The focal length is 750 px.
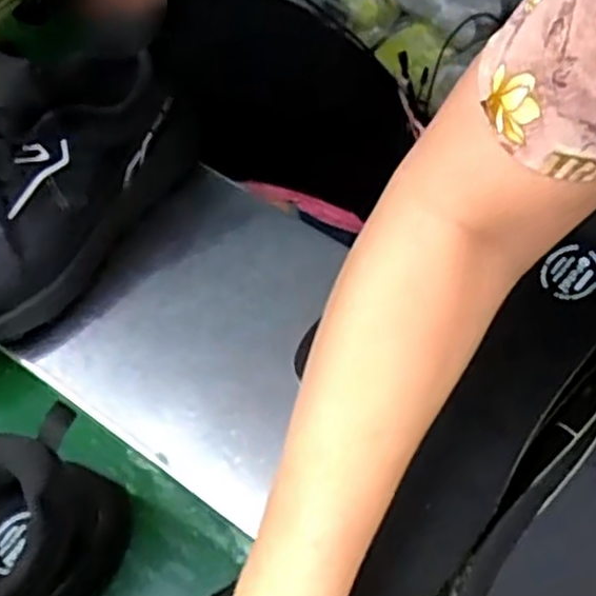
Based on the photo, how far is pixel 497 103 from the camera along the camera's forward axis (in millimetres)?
279

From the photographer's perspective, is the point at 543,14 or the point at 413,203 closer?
the point at 543,14

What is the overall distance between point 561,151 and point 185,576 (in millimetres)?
393

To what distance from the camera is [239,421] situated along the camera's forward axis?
546 mm

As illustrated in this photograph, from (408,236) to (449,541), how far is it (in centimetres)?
18.3

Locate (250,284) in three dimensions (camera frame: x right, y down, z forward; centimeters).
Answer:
(-3.8, -1.0, 60.8)

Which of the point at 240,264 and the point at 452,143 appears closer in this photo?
the point at 452,143

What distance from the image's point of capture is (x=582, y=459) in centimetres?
36.1

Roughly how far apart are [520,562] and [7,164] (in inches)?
16.82

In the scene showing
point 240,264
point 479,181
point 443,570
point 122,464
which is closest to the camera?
point 479,181

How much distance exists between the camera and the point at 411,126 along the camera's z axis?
1.22m

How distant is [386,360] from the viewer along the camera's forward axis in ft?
1.07

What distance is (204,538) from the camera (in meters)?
0.53

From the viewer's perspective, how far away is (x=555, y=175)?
0.912 ft

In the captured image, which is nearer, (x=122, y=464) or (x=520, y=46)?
(x=520, y=46)

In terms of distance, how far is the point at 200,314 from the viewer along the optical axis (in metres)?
0.59

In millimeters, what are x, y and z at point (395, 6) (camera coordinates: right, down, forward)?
(197, -581, 1504)

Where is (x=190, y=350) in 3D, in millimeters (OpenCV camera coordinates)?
(-82, 41, 578)

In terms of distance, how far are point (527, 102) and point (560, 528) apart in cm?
20.7

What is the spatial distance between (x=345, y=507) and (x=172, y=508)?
247mm

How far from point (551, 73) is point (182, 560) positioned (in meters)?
0.41

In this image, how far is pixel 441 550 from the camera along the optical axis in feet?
1.31

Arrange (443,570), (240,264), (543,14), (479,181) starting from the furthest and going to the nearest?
(240,264) > (443,570) > (479,181) > (543,14)
